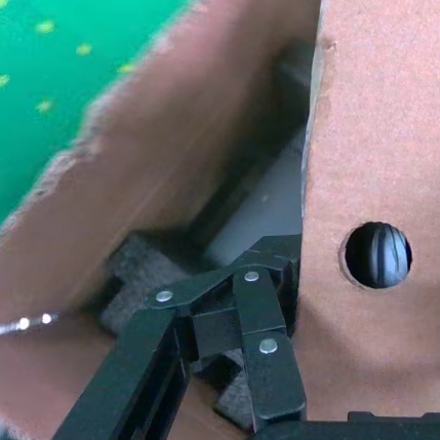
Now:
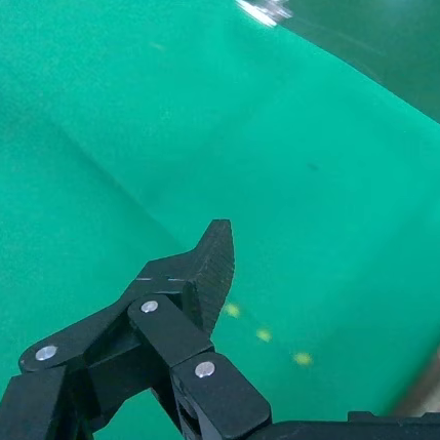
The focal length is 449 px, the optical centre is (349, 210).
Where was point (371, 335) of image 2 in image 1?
hidden
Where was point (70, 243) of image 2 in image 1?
out of view
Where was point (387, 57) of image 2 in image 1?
out of view
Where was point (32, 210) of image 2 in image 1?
out of view
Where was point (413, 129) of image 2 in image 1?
out of view
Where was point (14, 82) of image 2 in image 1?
out of view
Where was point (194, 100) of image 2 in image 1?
out of view
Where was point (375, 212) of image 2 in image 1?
out of view
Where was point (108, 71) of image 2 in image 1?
out of view
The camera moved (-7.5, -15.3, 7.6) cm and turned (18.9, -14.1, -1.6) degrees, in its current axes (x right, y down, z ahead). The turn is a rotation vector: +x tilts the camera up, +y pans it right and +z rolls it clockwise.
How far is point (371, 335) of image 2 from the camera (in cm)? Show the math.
In image 1: hidden, so can't triangulate
Depth ≈ 47.1 cm
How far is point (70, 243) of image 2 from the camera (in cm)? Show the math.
In image 1: out of view, so can't triangulate
Depth ≈ 56.7 cm
